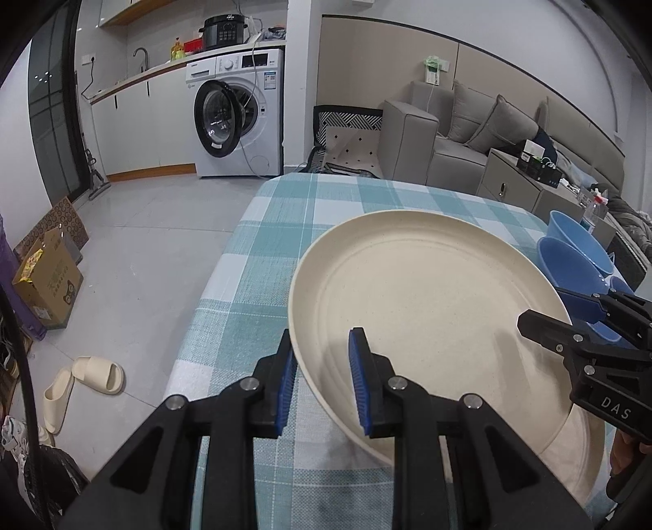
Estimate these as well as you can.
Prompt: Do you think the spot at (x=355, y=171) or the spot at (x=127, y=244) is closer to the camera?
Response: The spot at (x=127, y=244).

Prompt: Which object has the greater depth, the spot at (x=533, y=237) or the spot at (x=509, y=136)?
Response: The spot at (x=509, y=136).

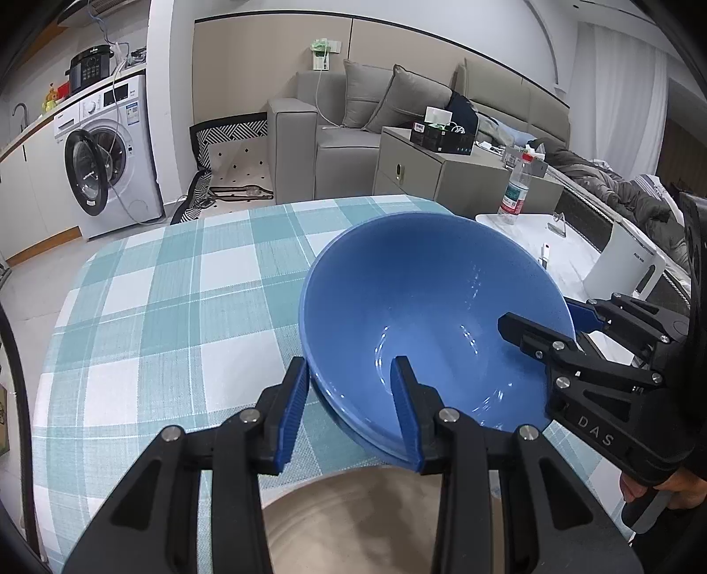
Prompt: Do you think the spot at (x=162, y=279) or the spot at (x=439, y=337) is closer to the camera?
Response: The spot at (x=439, y=337).

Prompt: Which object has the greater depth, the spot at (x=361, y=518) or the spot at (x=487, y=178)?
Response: The spot at (x=487, y=178).

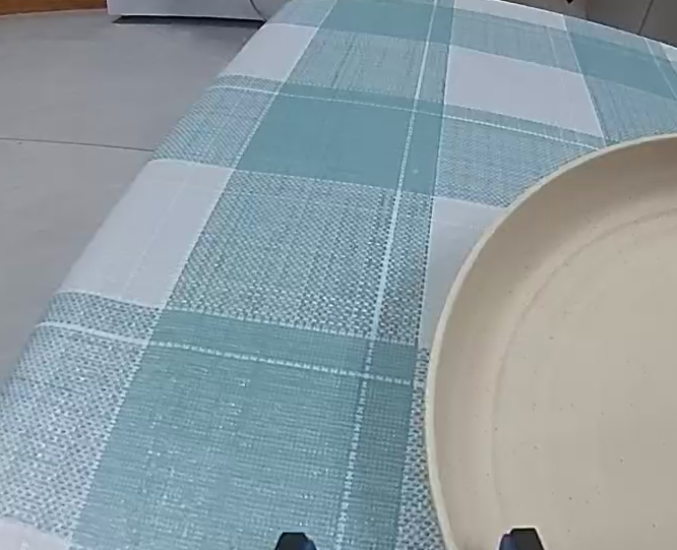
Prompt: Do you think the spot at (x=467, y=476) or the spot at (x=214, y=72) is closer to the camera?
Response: The spot at (x=467, y=476).

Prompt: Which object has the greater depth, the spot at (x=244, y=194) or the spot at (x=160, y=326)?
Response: The spot at (x=244, y=194).

